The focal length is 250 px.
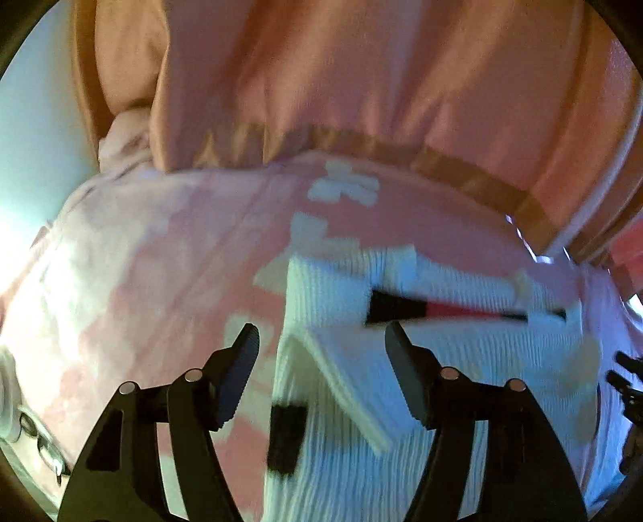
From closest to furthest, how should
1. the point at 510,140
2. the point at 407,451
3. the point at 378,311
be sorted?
the point at 407,451 < the point at 378,311 < the point at 510,140

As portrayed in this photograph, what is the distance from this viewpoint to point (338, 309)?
0.646 feet

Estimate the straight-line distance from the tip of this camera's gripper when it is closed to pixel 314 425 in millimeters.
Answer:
75

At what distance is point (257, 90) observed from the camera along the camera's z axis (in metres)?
0.258

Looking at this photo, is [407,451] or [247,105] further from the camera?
[247,105]

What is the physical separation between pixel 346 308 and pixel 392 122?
265 mm

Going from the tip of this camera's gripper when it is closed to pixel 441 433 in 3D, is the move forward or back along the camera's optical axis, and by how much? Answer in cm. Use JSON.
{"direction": "back", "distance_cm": 7.9}

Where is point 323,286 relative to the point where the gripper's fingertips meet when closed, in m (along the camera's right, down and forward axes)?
(0.004, -0.015, 0.075)

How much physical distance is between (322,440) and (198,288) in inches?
6.45

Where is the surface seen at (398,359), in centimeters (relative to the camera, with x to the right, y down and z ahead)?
(3.4, 4.2, 9.8)

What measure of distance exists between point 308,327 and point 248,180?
212mm

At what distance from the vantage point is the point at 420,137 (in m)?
0.311

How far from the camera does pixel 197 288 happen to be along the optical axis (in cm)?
20.6

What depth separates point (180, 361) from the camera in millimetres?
165

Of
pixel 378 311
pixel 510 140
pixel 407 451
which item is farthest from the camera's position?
pixel 510 140

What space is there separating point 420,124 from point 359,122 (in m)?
0.091

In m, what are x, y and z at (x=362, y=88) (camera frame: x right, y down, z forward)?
(0.055, -0.225, 0.256)

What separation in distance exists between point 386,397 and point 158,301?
0.675 ft

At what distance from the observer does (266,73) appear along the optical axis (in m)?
0.243

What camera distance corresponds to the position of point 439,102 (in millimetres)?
262

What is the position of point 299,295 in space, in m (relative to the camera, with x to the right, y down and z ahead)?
(-0.016, 0.026, 0.200)

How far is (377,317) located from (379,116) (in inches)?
10.38

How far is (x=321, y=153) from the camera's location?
34.6 cm

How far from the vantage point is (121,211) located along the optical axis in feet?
0.802

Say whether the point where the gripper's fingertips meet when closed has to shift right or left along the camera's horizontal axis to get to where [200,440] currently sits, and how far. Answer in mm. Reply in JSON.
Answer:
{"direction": "left", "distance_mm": 32}

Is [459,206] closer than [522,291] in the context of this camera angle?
No

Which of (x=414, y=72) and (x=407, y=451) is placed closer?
(x=407, y=451)
